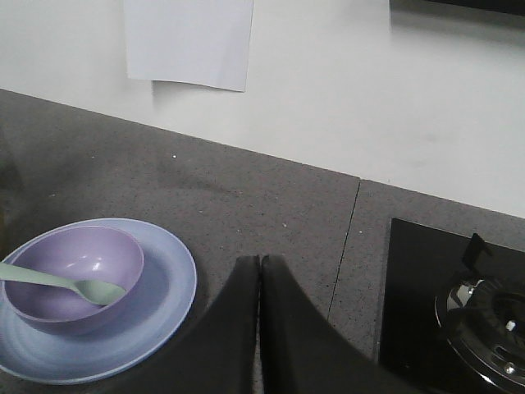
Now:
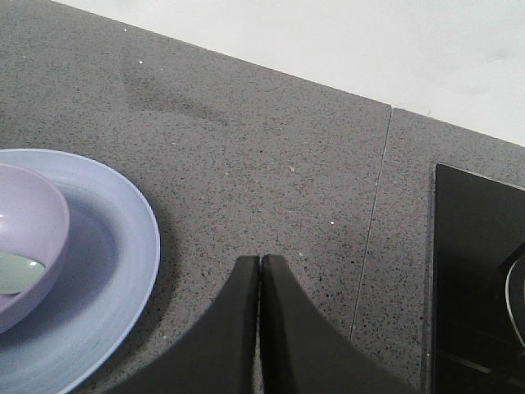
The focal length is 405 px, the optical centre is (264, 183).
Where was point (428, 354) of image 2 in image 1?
[378, 342]
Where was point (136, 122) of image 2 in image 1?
[174, 198]
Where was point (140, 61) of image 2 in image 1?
[174, 156]
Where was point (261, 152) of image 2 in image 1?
[262, 214]
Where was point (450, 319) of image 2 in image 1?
[394, 320]
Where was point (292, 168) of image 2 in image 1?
[285, 225]
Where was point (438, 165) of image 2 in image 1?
[393, 219]
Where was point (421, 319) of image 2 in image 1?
[374, 321]
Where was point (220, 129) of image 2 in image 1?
[232, 200]
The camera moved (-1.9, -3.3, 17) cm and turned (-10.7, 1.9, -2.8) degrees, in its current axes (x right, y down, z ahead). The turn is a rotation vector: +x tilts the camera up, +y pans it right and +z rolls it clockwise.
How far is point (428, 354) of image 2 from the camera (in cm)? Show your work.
In image 1: (378, 342)
Lens distortion: small
With the camera's turn undone = (378, 342) rotated by (10.7, -1.9, 2.8) degrees = (352, 264)
Disparity in y = 264 - 354 = -90 px
Pixels from centre = 264 - 183 = 81 px
Depth = (focal length × move down - pixels from centre × move ahead) / disparity = (405 × (-3.3) - 81 × 17) / (-90) = (-1336.5 - 1377) / (-90) = -2713.5 / (-90) = 30.1 cm
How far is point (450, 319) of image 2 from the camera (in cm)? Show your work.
In image 1: (394, 320)
Lens distortion: small
With the camera's turn undone = (394, 320) rotated by (10.7, -1.9, 2.8) degrees = (369, 244)
Disparity in x = 369 - 450 = -81 px
Pixels from centre = 369 - 264 = 105 px
Depth = (focal length × move right - pixels from centre × move ahead) / disparity = (405 × (-1.9) - 105 × 17) / (-81) = (-769.5 - 1785) / (-81) = -2554.5 / (-81) = 31.5 cm
